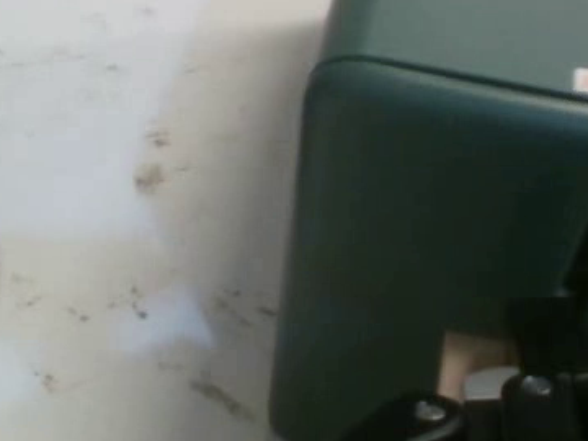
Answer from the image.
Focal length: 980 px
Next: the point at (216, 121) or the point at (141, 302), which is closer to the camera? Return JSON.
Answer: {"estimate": "point at (141, 302)"}
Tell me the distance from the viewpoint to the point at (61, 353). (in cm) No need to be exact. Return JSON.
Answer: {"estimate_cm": 34}
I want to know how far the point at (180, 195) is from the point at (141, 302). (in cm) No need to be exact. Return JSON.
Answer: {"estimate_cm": 5}
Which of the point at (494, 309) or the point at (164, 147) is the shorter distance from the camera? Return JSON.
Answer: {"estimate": "point at (494, 309)"}
